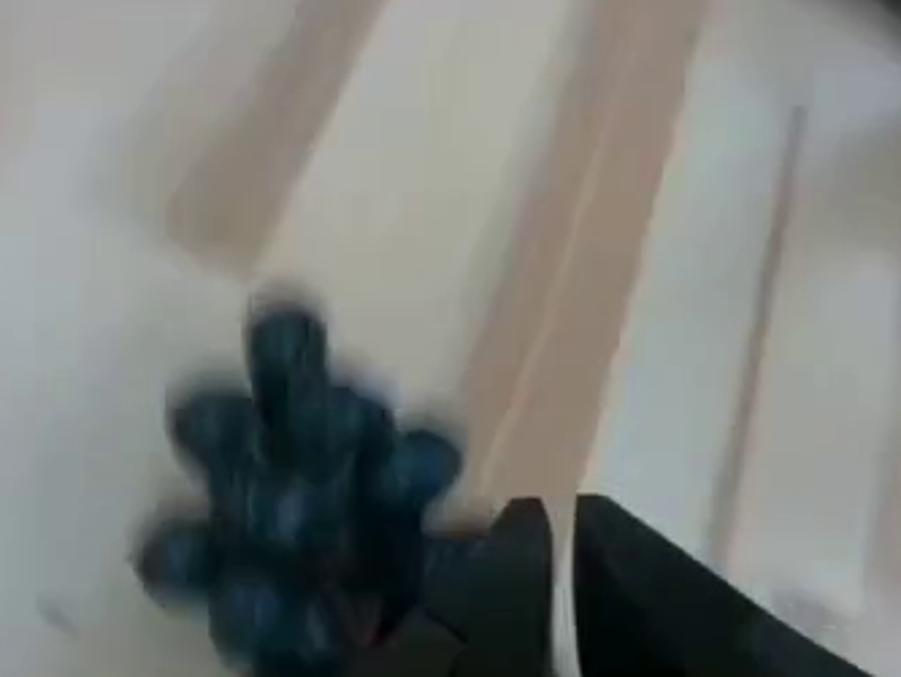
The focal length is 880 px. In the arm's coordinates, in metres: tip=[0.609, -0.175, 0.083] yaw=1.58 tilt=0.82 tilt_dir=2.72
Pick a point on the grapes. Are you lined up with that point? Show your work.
Grapes: pixel (280, 499)
Spot straight below the gripper: (371, 612)
Offset right in the picture ≈ -0.026 m
Offset up in the picture ≈ 0.013 m
Picture right, in the arm's axes = (cos(yaw), sin(yaw)) = (cos(1.58), sin(1.58)) = (-0.009, 1.000)
Picture up, in the arm's axes = (-sin(yaw), cos(yaw)) = (-1.000, -0.009)
Move = offset right × picture right + offset up × picture up = -0.026 × (-0.009, 1.000) + 0.013 × (-1.000, -0.009) = (-0.013, -0.026) m
New position = tip + move = (0.609, -0.175) + (-0.013, -0.026) = (0.596, -0.201) m
Length of the move = √((-0.013)² + (-0.026)²) = 0.029 m
Lined up (within 0.02 m)? 0.029 ≥ 0.02, so no
